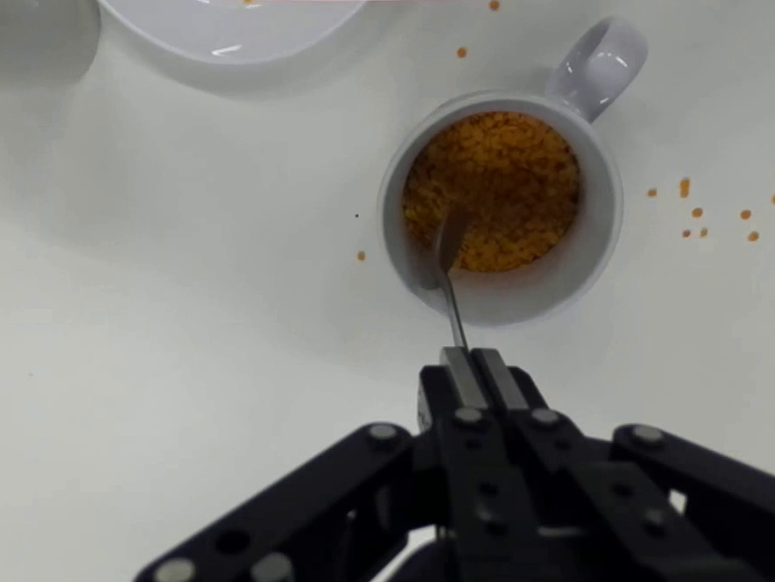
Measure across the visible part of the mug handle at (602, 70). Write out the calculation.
True span ~ 3.1 cm
Endpoints: (572, 46), (624, 89)
Span in the image = sqrt((624 - 572)**2 + (89 - 46)**2) = 67 px
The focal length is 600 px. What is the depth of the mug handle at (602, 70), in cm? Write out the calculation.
Depth = focal length * true span / span in the image = 600 * 3.1 / 67 = 27.8 cm
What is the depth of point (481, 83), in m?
0.295
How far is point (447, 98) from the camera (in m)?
0.300
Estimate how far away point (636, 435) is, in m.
0.118
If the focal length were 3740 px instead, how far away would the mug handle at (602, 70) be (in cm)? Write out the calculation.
Depth = focal length * true span / span in the image = 3740 * 3.1 / 67 = 173.0 cm
